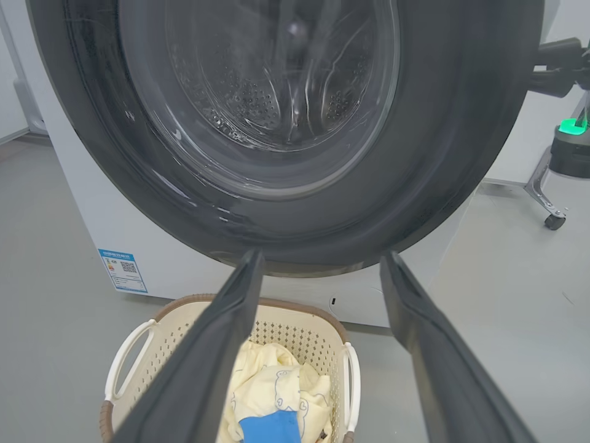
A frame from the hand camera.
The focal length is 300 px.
does the camera sit more than 10 in from the blue sticker at <121, 271>
Reply YES or NO. Answer: YES
Range to the spot at <552, 219>? Reply in plain English. Answer: Maybe 36.8 in.
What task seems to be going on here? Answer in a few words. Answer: Loading or unloading laundry
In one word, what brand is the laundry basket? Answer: Unknown; the photo can't tell
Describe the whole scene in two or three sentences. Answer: Two dark gripper fingers reach in from the bottom of the view, in front of a white front-loading washing machine with a large dark round door. Below it, a cream basket with a brown rim and white handles holds pale yellow cloth and something blue. The floor is grey, and part of some equipment with a green light and a caster wheel shows at the right.
